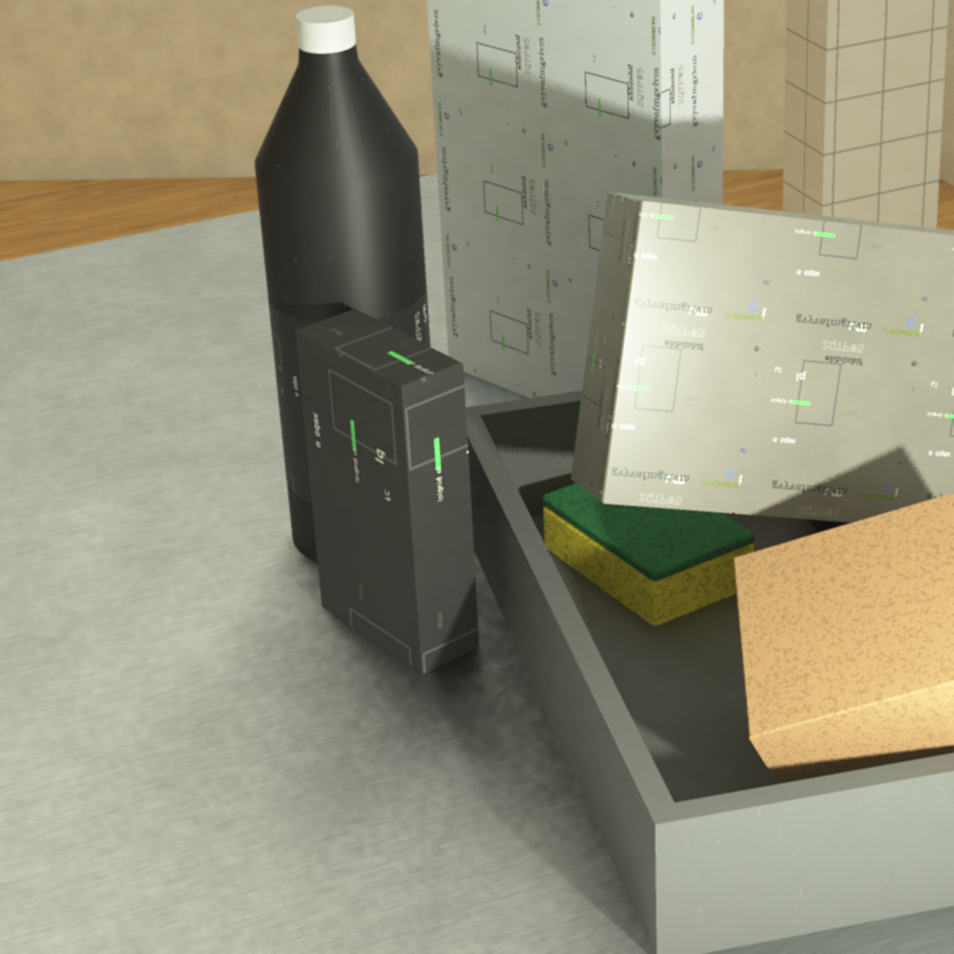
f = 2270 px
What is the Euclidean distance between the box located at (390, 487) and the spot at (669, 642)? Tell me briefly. Roughly 17.6 cm in a straight line.
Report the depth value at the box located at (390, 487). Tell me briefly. That's 115.6 cm.
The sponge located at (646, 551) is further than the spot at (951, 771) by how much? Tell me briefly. Roughly 24.4 cm farther from the camera.
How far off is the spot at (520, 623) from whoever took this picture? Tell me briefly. Somewhere near 119.6 cm.
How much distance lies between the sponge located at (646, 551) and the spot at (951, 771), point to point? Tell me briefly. They're about 28.3 cm apart.
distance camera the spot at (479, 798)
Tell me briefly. 110.2 cm.
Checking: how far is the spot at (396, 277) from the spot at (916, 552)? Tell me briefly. Around 33.5 cm.
